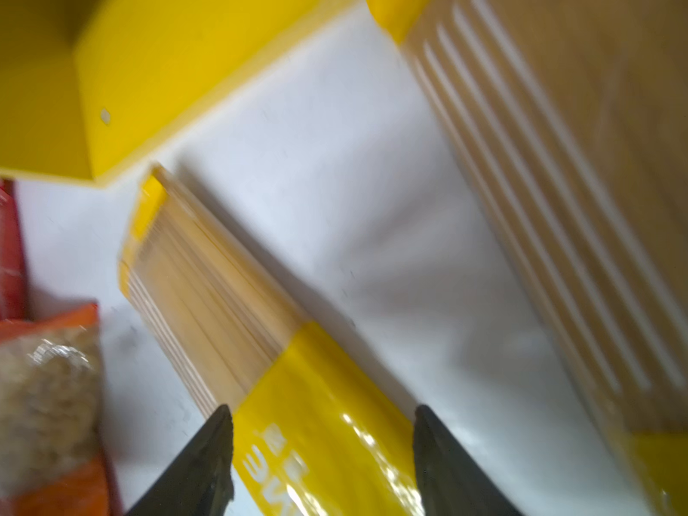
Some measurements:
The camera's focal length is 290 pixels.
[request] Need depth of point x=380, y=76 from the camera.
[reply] Depth: 12 cm.
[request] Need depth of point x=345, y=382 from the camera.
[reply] Depth: 12 cm.
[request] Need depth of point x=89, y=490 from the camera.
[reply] Depth: 22 cm.
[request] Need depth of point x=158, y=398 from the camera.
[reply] Depth: 20 cm.
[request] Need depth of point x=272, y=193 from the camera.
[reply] Depth: 15 cm.
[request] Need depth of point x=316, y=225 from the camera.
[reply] Depth: 14 cm.
